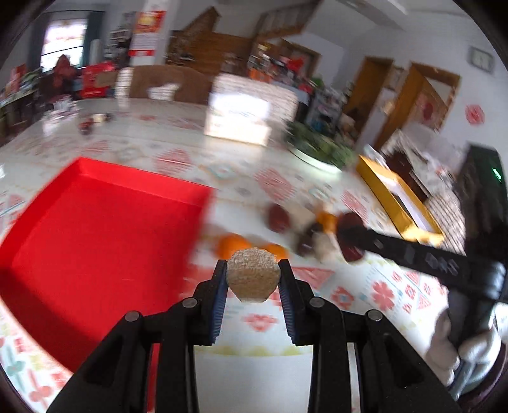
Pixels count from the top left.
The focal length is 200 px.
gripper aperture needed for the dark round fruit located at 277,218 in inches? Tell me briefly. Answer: Around 1 inch across.
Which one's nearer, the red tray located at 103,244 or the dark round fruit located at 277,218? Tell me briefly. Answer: The red tray, by the look of it.
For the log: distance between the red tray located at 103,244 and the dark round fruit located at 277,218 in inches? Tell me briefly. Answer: Straight line: 8 inches.
